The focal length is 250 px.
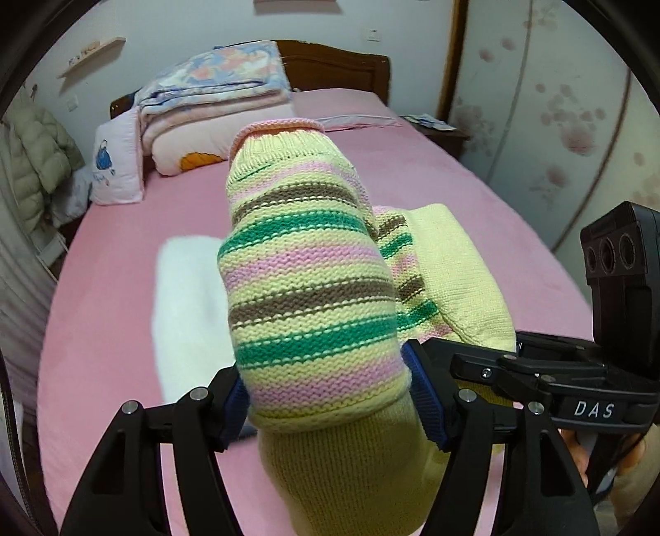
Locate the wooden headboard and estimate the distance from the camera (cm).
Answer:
(338,66), 113.8 cm

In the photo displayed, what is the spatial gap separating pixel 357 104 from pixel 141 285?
1359 mm

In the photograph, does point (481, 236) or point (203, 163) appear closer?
point (481, 236)

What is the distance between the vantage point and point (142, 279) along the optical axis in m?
0.562

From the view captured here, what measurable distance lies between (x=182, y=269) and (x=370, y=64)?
1.650 metres

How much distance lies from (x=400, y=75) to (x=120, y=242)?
1.927 metres

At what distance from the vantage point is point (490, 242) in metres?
0.686

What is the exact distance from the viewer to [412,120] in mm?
1473

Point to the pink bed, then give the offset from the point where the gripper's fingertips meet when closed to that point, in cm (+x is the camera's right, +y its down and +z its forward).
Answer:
(123, 330), offset (-50.0, 9.0, 33.7)

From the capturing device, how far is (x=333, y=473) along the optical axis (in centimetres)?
7.7

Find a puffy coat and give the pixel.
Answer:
(37, 165)

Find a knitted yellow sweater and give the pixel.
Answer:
[305, 289]

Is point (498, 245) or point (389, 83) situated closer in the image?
point (498, 245)

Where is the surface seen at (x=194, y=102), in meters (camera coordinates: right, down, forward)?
(-0.500, -0.668, 0.681)

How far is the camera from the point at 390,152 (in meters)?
1.012

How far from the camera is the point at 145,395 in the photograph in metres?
0.385

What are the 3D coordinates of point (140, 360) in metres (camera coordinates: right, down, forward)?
(-0.413, 0.180, 0.429)

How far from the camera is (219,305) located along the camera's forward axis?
13.88 inches

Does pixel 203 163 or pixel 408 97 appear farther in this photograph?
pixel 408 97

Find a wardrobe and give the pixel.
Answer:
(557, 124)

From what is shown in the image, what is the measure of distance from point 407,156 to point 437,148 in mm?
258

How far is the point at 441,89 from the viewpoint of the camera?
4.820 ft

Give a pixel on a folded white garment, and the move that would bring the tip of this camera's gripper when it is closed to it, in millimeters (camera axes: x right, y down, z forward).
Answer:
(185, 297), offset (-210, -8, 206)
